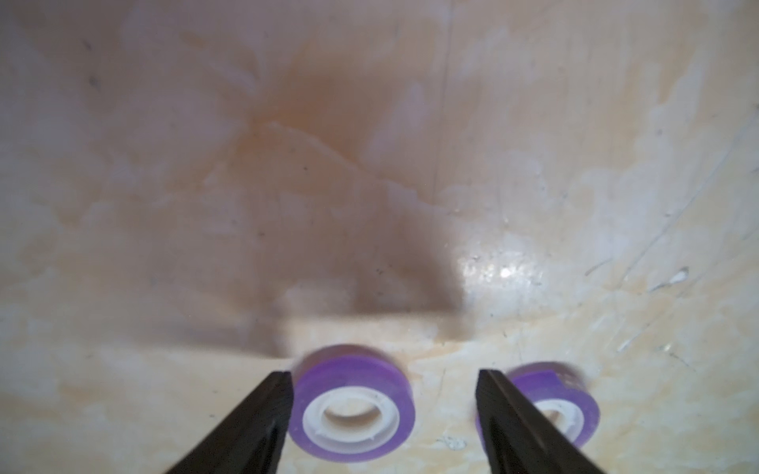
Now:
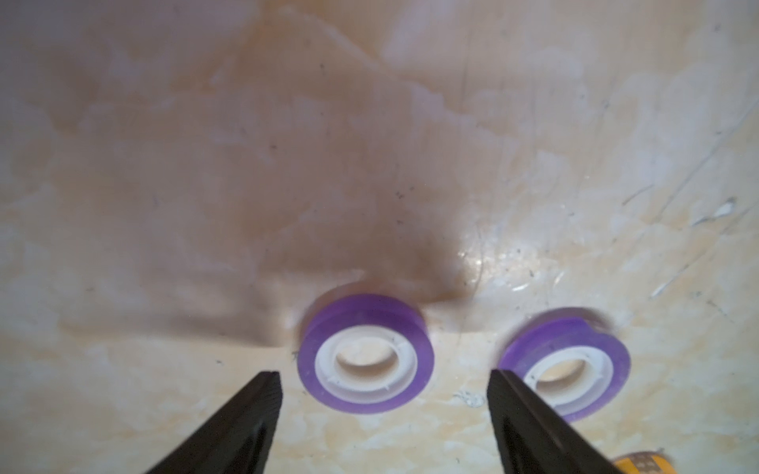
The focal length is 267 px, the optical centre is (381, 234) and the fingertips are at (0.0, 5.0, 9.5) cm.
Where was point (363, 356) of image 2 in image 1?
[349, 408]
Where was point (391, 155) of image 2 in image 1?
[370, 239]
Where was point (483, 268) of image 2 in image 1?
[460, 330]
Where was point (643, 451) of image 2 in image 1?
out of view
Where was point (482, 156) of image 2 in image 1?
[455, 238]
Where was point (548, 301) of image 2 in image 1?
[522, 357]
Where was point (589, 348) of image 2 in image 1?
[560, 400]
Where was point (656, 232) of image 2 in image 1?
[618, 297]
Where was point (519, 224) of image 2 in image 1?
[491, 293]
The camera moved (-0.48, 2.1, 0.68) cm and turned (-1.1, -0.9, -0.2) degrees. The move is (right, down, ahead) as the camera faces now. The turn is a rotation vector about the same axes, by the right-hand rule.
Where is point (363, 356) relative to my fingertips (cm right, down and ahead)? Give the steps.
Match in image 1: (349, 408)
Lens distortion: small
With the camera's turn undone = (349, 408) rotated by (1.1, 0.9, 0.2) degrees = (353, 400)
Shift in y = 400 - 356 = 44 px
Pixels from centre = 400 - 234 = 166 px
Depth = (focal length * move down - pixels from centre * move ahead) / shift = (267 * 2.1 - 166 * 0.68) / 44 = (560.7 - 112.88) / 44 = 447.82 / 44 = 10.2 cm
Right of the camera: about -0.7 cm
Down from the camera: about 4.4 cm
Offset = (right, down, depth) - fingertips = (-0.7, 4.4, 10.2) - (0.0, 5.0, 9.5) = (-0.7, -0.6, 0.7) cm
Would closing now pinch that exact spot? maybe
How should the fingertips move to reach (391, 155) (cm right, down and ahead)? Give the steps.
Match in image 1: (370, 239)
Lens distortion: small
With the camera's turn undone = (370, 239) rotated by (1.1, 0.9, 0.2) degrees = (374, 234)
Shift in y = 234 - 155 = 79 px
Pixels from centre = 234 - 234 = 0 px
Depth = (focal length * move down - pixels from centre * move ahead) / shift = (267 * 2.1 - 0 * 0.68) / 79 = (560.7 - 0) / 79 = 560.7 / 79 = 7.1 cm
Right of the camera = (x - centre x) * depth / focal length = (391 - 381) * 7.1 / 267 = 0.3 cm
Down from the camera = (y - centre y) * depth / focal length = (155 - 234) * 7.1 / 267 = -2.1 cm
Offset = (right, down, depth) - fingertips = (0.3, -2.1, 7.1) - (0.0, 5.0, 9.5) = (0.3, -7.1, -2.4) cm
Would closing now pinch that exact spot? no
